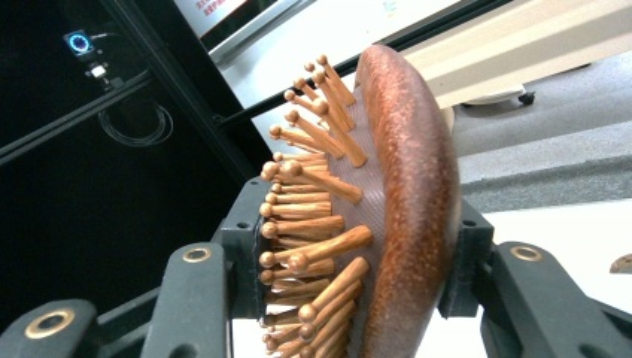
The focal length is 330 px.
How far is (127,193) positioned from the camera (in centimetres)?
125.0

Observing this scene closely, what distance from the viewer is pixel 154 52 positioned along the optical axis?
125.0cm

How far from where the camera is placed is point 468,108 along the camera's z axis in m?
1.843

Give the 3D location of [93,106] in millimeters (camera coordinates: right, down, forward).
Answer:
(-801, -260, 1161)

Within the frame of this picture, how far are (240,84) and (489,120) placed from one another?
4.144 feet

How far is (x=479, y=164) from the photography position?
1417 mm

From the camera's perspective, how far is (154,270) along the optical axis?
1.280 metres

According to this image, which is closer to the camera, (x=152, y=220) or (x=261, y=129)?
(x=152, y=220)

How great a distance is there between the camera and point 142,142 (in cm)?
130.7

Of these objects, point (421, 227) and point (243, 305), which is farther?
point (243, 305)

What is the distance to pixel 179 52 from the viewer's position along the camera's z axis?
129.9 centimetres

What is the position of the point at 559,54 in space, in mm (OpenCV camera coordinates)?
(780, -396, 1024)

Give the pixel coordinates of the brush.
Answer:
(403,194)

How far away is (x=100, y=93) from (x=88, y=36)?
20.2cm

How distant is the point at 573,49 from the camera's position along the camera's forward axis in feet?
3.293

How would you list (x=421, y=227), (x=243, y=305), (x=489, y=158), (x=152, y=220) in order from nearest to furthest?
(x=421, y=227)
(x=243, y=305)
(x=152, y=220)
(x=489, y=158)

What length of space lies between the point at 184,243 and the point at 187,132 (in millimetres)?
490

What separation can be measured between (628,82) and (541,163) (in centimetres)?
55.3
